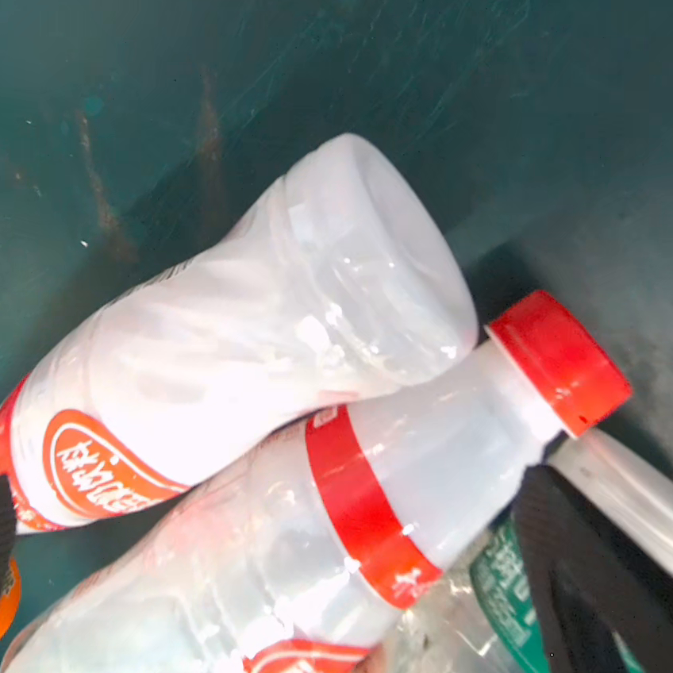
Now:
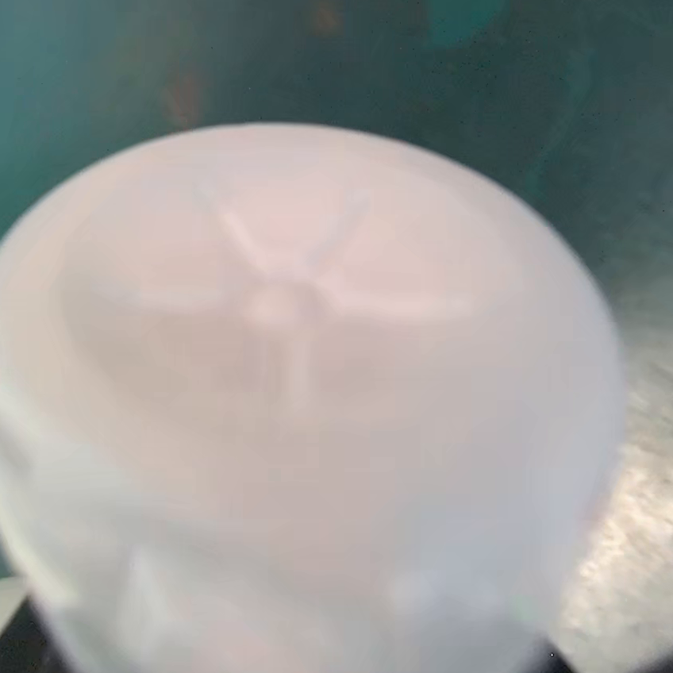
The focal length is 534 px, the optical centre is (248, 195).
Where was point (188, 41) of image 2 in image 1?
out of view
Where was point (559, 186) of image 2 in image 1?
out of view
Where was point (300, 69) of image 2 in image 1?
out of view
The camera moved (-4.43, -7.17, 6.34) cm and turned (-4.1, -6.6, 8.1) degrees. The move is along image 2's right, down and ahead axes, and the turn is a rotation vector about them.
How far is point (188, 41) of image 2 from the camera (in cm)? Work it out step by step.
Match in image 1: out of view, so can't triangulate
Estimated depth ≈ 13.2 cm
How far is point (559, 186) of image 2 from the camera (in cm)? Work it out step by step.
Match in image 1: out of view, so can't triangulate
Estimated depth ≈ 10.4 cm
